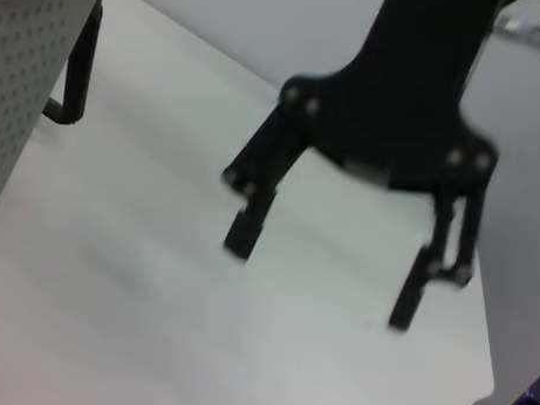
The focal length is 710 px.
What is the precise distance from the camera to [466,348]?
1.864 feet

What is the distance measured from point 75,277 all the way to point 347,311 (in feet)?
0.69

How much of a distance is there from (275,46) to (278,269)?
442 millimetres

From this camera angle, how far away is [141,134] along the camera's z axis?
1.861ft

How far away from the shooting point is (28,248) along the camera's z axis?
0.38 metres

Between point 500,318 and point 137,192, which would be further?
point 500,318

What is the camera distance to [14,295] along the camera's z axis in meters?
0.34

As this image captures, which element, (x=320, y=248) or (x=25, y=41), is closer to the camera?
(x=25, y=41)

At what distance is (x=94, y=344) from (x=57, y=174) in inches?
5.74

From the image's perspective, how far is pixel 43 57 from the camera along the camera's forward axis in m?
0.30

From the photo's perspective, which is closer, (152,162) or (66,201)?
(66,201)

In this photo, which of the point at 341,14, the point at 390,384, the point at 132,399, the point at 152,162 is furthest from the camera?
the point at 341,14

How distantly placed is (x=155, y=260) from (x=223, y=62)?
46.5cm

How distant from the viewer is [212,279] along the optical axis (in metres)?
0.45

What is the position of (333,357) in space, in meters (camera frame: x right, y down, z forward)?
(0.040, 0.098, 0.452)

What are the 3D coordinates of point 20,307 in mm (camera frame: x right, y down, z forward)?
(-120, 50, 339)

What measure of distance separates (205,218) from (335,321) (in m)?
0.12

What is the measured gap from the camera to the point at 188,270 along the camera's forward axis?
442 mm

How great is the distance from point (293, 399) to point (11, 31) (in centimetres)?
24.4

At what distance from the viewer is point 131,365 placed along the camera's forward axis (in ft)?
1.14

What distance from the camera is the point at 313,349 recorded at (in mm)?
447

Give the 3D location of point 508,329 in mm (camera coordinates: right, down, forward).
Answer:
(300, 161, 920)

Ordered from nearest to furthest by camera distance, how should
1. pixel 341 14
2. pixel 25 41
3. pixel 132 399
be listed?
1. pixel 25 41
2. pixel 132 399
3. pixel 341 14
